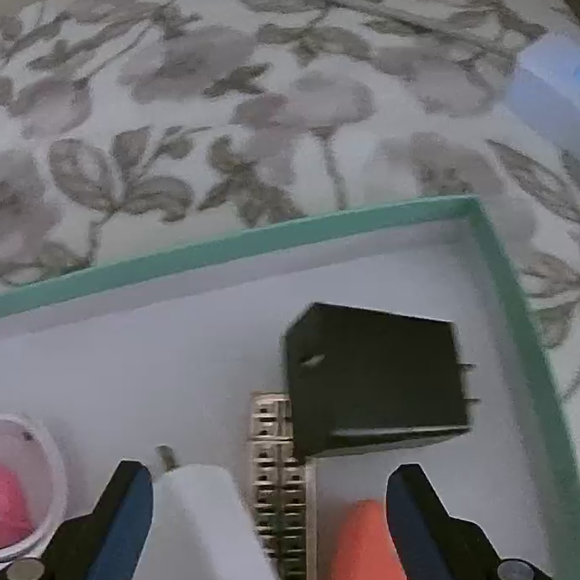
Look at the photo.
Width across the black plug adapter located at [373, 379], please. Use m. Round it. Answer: about 0.06 metres
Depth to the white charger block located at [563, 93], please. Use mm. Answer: about 188 millimetres
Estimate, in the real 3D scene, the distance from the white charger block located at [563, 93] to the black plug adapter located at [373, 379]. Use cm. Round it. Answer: about 17 centimetres
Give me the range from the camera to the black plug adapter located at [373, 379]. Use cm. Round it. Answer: about 14 centimetres
